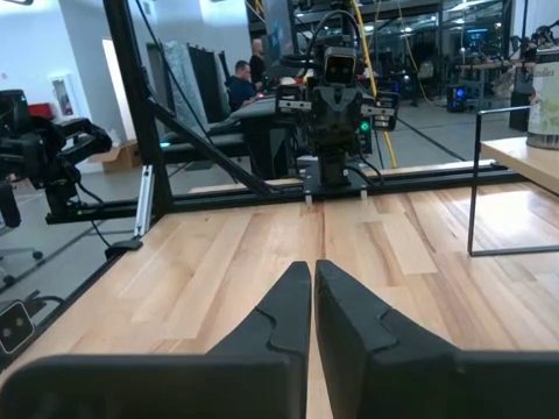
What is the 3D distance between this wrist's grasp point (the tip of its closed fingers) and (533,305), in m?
0.371

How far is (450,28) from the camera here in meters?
4.658

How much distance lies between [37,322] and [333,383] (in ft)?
1.670

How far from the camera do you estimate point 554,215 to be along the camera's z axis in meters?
0.557

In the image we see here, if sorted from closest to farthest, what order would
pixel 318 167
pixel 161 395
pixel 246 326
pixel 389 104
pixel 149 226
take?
pixel 161 395
pixel 246 326
pixel 389 104
pixel 149 226
pixel 318 167

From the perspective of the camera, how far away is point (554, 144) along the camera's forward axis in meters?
0.361

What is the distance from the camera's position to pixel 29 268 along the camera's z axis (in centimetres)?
261.0

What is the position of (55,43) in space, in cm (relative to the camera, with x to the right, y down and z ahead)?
(-279.5, -207.1, 465.3)

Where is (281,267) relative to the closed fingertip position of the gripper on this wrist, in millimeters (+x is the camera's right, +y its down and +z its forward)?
(-7, 60, 408)

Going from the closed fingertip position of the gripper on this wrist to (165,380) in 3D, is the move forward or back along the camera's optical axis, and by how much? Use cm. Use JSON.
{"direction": "back", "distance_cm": 7.5}

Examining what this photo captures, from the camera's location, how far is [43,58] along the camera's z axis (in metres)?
4.644

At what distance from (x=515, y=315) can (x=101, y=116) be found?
566.0 cm

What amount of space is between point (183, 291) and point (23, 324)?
17.8 cm

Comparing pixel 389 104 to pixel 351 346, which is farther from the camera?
pixel 389 104

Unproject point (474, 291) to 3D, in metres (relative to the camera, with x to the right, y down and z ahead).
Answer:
(0.213, 0.090, 0.411)

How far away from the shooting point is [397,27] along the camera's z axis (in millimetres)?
4735

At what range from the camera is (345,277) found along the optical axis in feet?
0.297

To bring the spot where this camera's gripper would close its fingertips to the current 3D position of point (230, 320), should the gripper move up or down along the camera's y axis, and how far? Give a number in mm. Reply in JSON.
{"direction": "down", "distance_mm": 104}

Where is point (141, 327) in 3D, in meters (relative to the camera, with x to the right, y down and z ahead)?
(-0.157, 0.135, 0.426)

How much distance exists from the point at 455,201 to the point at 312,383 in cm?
47.2

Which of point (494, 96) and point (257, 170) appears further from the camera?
point (494, 96)

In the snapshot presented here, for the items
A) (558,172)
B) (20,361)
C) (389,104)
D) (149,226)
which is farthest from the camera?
(149,226)

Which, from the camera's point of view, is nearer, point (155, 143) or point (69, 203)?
point (155, 143)

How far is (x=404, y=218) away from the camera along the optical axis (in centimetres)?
62.4

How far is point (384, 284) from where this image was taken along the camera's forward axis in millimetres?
445

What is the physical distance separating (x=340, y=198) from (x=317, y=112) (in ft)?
0.775

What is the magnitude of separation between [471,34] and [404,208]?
4.998 m
